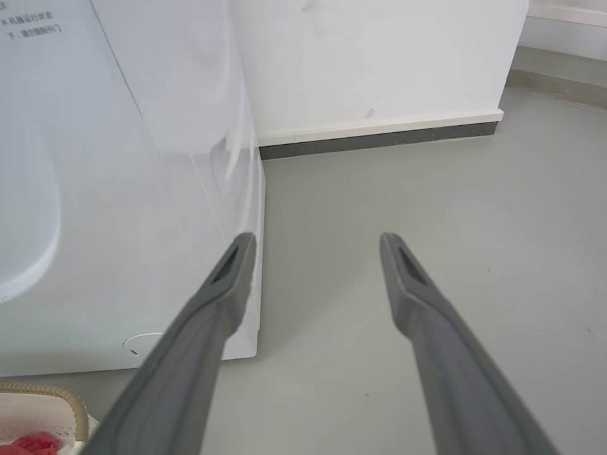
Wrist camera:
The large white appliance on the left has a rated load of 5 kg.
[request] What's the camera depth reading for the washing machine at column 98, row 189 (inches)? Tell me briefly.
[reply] That's 9.6 in.
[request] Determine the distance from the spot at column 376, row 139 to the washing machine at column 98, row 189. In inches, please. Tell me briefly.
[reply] That's roughly 31.6 in.
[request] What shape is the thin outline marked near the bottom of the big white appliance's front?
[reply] An oval.
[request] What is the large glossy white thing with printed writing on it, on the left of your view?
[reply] It looks like a washing machine.
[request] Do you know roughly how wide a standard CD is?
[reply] About 12 cm across.
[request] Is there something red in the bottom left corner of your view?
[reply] Yes, there is.
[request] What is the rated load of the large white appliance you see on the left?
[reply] 5 kg
